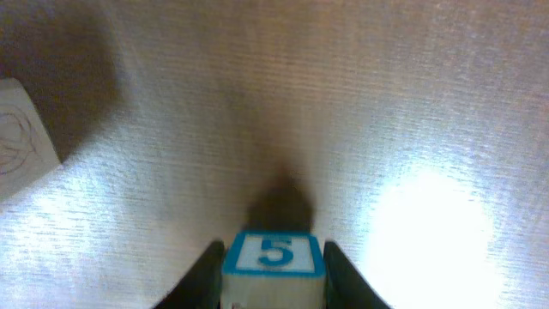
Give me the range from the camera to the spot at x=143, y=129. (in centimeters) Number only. 9.1
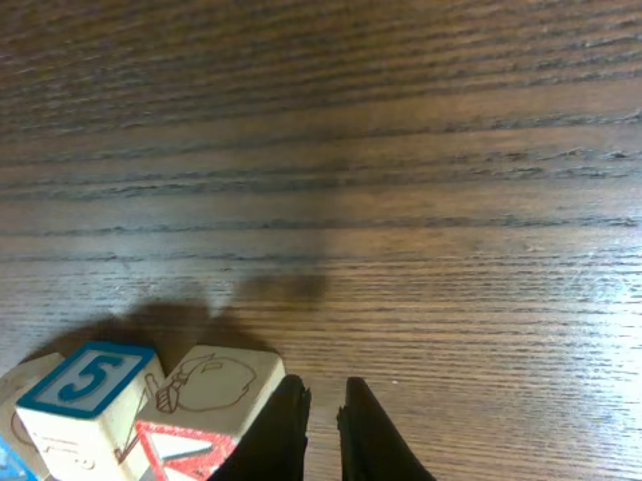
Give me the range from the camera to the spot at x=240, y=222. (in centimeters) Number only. 11.4
